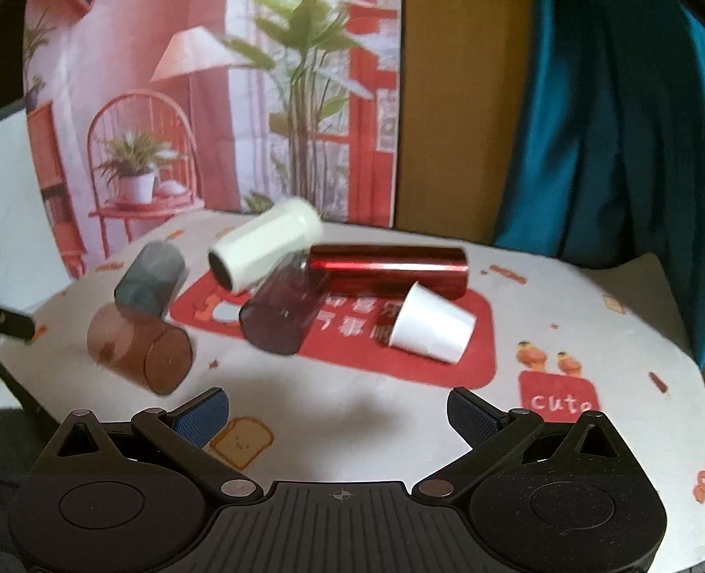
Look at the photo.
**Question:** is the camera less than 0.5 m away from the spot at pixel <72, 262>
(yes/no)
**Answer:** No

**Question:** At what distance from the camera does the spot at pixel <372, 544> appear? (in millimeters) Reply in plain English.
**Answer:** The range from the camera to the spot at pixel <372, 544> is 40 mm.

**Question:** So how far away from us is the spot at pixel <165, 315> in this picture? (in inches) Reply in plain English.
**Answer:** The estimated depth of the spot at pixel <165, 315> from the camera is 13.4 in.

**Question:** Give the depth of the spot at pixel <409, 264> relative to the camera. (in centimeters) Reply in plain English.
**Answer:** The spot at pixel <409, 264> has a depth from the camera of 35.4 cm.

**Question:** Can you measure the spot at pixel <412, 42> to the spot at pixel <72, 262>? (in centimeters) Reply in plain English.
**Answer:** Between the spot at pixel <412, 42> and the spot at pixel <72, 262>, the distance is 122.8 cm.

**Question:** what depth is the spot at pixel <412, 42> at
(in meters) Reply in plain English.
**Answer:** The distance between the lens and the spot at pixel <412, 42> is 0.522 m.

